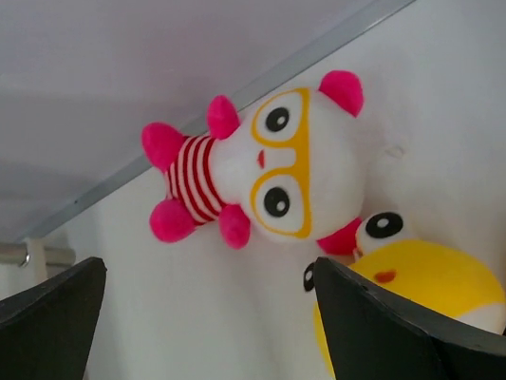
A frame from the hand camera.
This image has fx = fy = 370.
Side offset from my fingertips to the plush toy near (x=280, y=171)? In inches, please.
right 1.8
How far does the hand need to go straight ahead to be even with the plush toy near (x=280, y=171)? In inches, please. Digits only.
4.2
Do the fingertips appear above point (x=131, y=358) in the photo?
yes
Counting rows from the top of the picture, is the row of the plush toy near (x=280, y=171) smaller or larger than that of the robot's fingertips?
smaller
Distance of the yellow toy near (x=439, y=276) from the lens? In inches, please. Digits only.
8.1
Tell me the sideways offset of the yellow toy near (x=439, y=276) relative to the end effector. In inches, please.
right 5.0
